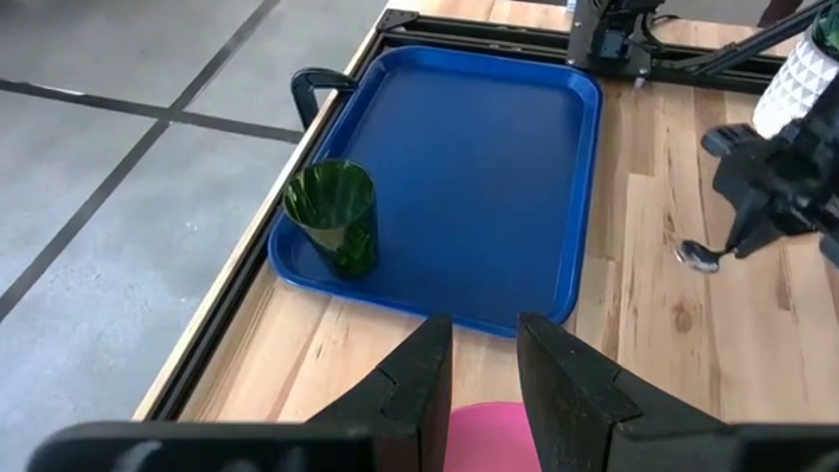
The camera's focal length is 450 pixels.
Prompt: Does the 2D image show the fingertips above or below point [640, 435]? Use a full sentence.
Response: In the 2D image, the fingertips are above point [640, 435].

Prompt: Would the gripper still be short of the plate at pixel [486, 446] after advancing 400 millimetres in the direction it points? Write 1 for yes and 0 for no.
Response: 0

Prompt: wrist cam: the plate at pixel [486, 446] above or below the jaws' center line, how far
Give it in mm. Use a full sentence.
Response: In the wrist view, the vertical jog that puts the tool tip in line with the plate at pixel [486, 446] is 237 millimetres down.

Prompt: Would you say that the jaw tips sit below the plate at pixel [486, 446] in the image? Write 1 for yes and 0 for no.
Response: 0.

